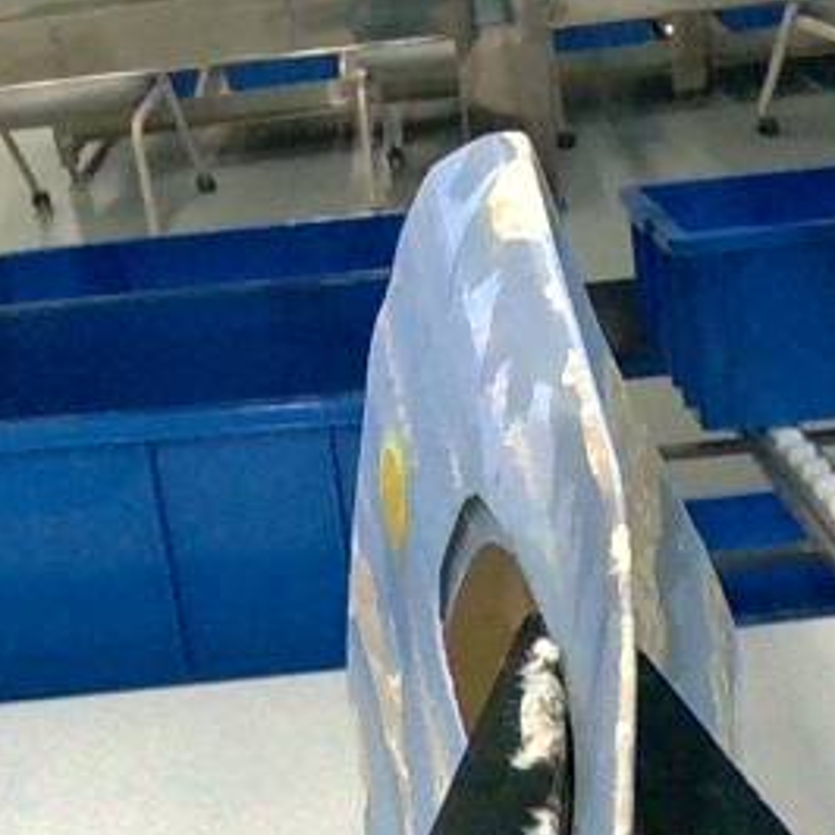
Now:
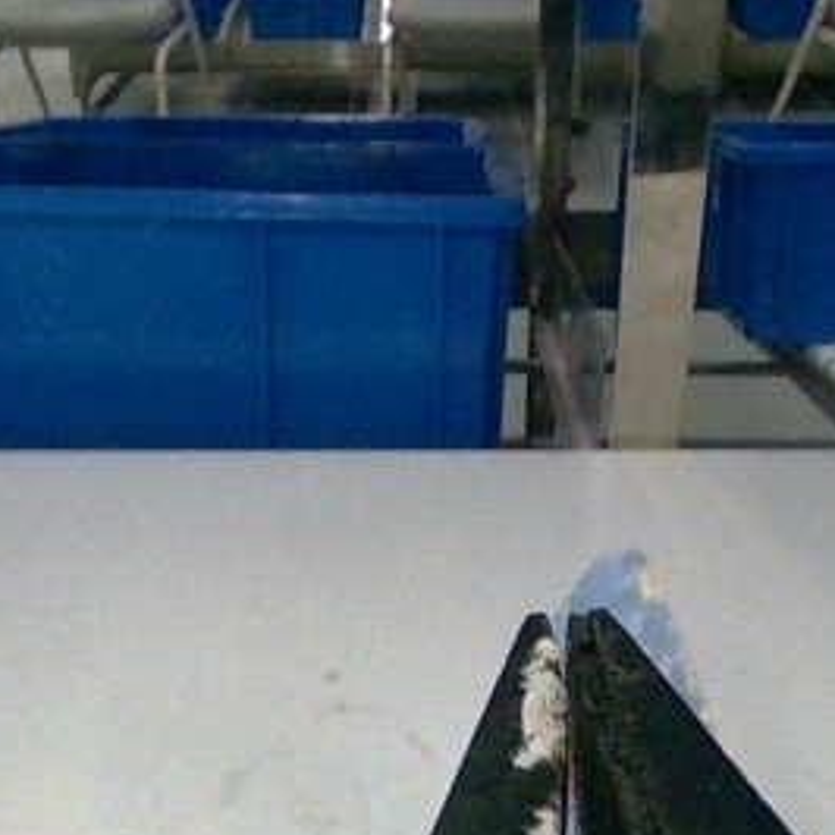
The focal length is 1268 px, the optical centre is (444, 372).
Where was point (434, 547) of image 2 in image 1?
[331, 793]
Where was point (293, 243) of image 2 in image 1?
[178, 457]
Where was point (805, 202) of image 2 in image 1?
[745, 287]
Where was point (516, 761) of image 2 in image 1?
on the gripper
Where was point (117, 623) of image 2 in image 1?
out of view
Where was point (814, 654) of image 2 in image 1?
out of view
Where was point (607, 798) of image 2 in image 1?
on the gripper
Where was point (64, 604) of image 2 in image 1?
out of view
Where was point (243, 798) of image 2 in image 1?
out of view
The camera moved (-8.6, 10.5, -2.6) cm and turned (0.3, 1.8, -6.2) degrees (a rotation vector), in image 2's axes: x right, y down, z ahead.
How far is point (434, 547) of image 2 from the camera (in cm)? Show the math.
In image 1: (331, 793)
Lens distortion: small
Corrected for the turn = (331, 793) rotated by (-0.3, -1.8, 6.2) degrees = (245, 785)
Shift in y = 785 - 547 = 238 px
Pixels from centre = 785 - 372 = 413 px
Depth = (focal length · move down - pixels from centre · move ahead) / shift = (1268 · 10.5 - 413 · (-2.6)) / 238 = (13314 - (-1073.8)) / 238 = 14387.8 / 238 = 60.5 cm
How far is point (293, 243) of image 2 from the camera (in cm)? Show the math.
In image 1: (178, 457)
Lens distortion: small
Corrected for the turn = (178, 457) rotated by (-0.3, -1.8, 6.2) degrees = (128, 433)
Shift in y = 433 - 243 = 190 px
Pixels from centre = 433 - 372 = 61 px
Depth = (focal length · move down - pixels from centre · move ahead) / shift = (1268 · 10.5 - 61 · (-2.6)) / 190 = (13314 - (-158.6)) / 190 = 13472.6 / 190 = 70.9 cm
